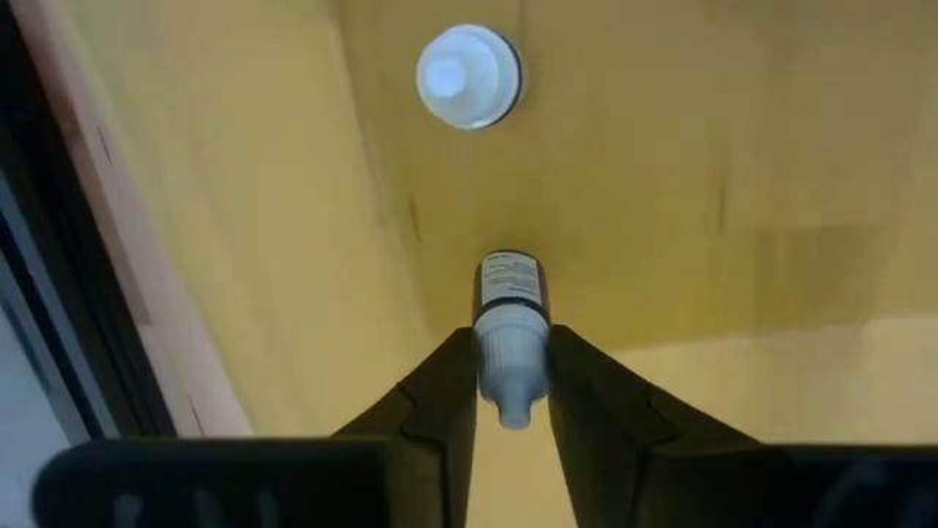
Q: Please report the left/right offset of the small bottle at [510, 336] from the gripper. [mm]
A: left 2
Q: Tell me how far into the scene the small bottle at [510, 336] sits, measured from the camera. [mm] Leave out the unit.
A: 98
